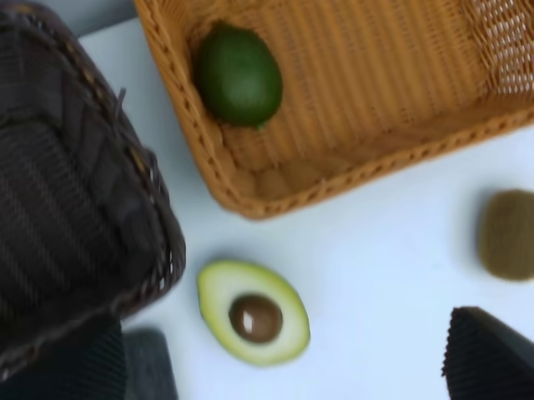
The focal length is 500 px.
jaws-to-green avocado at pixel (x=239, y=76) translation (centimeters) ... left: 2.4, up: 2.1 and forward: 24.6
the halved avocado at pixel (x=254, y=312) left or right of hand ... left
